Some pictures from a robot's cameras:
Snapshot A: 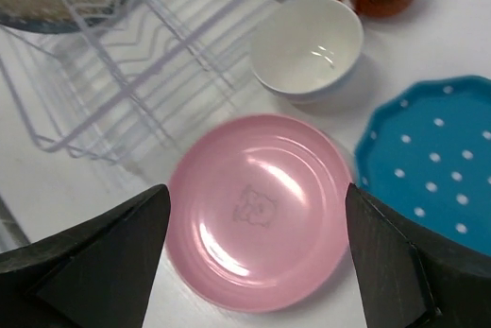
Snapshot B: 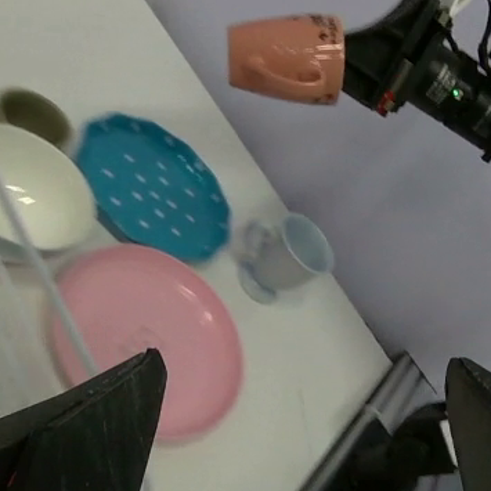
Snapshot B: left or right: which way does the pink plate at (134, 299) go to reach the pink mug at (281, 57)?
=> right
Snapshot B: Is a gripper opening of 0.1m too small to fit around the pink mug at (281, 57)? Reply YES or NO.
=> NO
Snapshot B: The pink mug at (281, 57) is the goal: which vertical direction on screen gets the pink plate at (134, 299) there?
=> up
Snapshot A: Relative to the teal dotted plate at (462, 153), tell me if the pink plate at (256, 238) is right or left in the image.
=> left
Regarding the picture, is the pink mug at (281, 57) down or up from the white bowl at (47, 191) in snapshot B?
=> up
